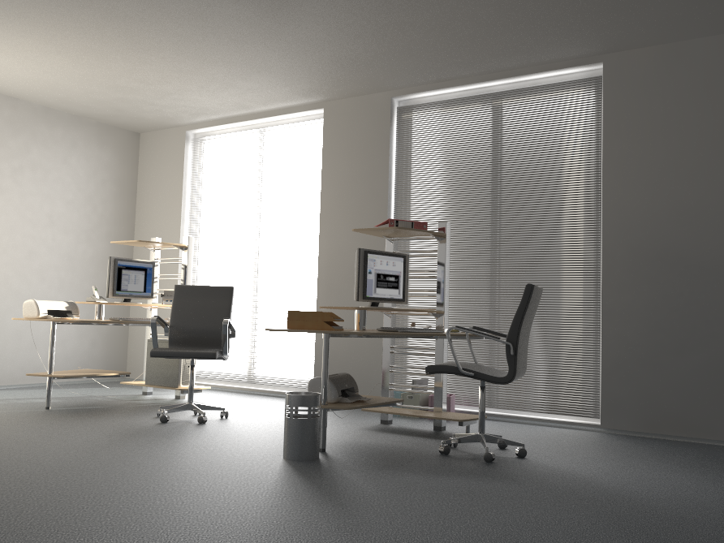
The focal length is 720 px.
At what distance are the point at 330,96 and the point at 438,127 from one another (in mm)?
1201

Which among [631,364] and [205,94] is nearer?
[631,364]

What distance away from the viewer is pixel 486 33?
5.40m

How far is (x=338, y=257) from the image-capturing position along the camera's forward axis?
7.04 metres

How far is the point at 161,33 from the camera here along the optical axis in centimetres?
566

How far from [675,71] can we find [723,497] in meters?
3.33

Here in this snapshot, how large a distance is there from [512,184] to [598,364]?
5.48 feet

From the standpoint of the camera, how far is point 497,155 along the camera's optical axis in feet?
20.5

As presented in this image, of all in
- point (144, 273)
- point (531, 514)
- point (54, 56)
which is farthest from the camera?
point (144, 273)

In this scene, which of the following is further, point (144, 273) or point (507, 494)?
point (144, 273)

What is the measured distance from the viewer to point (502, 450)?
15.0 ft

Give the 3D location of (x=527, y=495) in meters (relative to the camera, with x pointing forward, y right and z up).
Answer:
(3.40, 0.79, -1.06)

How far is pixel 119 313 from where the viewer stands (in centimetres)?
858

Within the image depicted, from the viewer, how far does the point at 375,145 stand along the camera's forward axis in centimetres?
689

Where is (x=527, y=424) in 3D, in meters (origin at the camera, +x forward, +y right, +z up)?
(5.82, 1.35, -1.24)

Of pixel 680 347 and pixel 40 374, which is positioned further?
pixel 40 374

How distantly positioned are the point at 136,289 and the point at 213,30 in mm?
2562

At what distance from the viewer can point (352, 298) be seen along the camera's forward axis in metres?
6.91

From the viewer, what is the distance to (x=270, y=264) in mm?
7766

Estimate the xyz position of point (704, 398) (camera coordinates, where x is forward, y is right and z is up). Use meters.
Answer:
(5.13, 2.47, -0.92)

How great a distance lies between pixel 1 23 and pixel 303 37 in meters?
2.33

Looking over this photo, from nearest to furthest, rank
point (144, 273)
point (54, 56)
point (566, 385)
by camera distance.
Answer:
point (566, 385)
point (54, 56)
point (144, 273)

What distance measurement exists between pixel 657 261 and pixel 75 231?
19.9 feet
